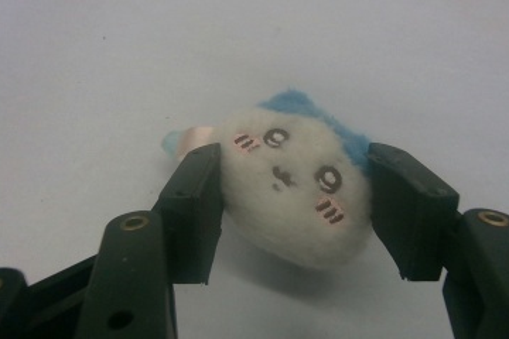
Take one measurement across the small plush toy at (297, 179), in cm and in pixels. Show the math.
True span ≈ 5.8 cm
Edge pixels: (237, 113), (360, 249)
Span in pixels = √((360 − 237)² + (249 − 113)²) = 183 px
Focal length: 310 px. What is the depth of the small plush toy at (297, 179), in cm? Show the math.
Distance = focal length × true span / span in pixels = 310 × 5.8 / 183 = 9.8 cm
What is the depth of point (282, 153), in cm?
9.3
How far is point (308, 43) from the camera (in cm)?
17.5
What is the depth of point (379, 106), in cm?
15.9
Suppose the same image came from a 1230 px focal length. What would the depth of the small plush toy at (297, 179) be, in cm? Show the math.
Distance = focal length × true span / span in pixels = 1230 × 5.8 / 183 = 39.0 cm
